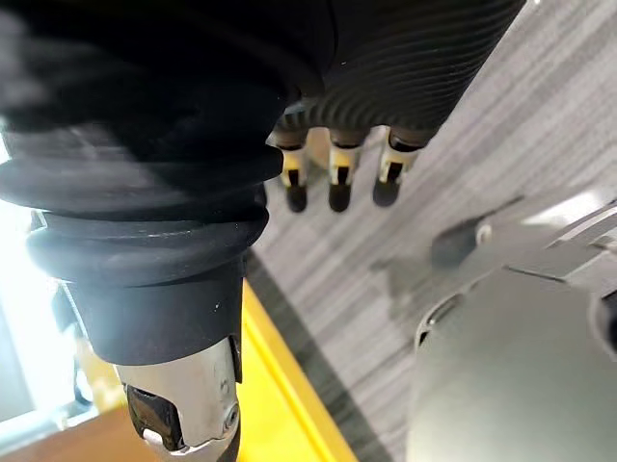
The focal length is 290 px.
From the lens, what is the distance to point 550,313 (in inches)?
5.96

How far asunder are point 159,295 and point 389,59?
0.256 feet

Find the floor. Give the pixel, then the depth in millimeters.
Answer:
(483, 145), 514 millimeters

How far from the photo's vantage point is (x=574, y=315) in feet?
0.461

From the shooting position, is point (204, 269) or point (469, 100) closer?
point (204, 269)

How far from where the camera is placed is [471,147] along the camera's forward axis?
0.521 metres

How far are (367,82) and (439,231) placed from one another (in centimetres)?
52.3

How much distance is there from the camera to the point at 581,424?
0.335 feet

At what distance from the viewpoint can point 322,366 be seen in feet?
2.107

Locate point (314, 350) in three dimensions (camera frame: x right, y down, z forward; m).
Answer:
(0.031, 0.241, 0.649)

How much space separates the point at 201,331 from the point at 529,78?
2.144 feet

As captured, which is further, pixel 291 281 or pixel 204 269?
pixel 291 281

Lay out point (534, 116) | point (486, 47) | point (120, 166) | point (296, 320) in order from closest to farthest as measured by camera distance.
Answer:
point (120, 166) < point (486, 47) < point (534, 116) < point (296, 320)

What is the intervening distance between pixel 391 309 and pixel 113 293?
1.895ft

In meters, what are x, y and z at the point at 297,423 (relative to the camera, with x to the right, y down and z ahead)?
(-0.005, 0.278, 0.450)

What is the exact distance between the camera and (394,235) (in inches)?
22.68

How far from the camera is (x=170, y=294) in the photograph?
66mm

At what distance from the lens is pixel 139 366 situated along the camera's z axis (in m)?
0.071
